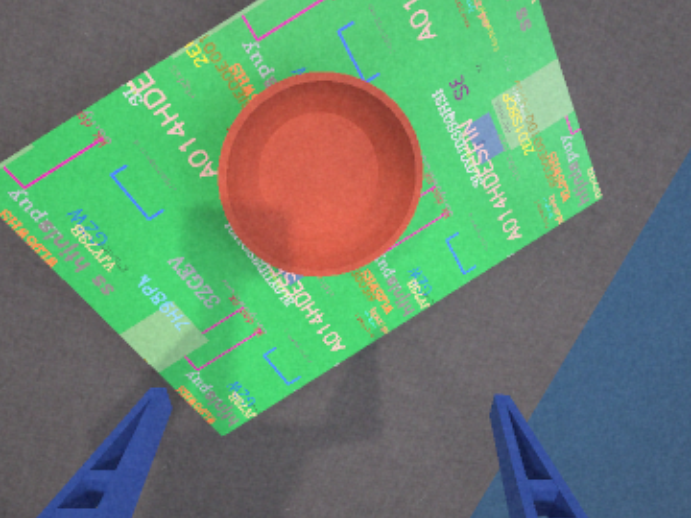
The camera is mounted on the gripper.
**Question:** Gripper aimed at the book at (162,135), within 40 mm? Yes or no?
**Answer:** No.

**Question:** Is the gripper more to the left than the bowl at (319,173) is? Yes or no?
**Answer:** No.

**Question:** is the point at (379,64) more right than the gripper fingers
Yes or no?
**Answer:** Yes.

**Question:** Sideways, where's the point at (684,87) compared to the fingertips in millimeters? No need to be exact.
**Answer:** Right 165 mm.

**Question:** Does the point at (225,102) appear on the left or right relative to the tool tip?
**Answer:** Left.

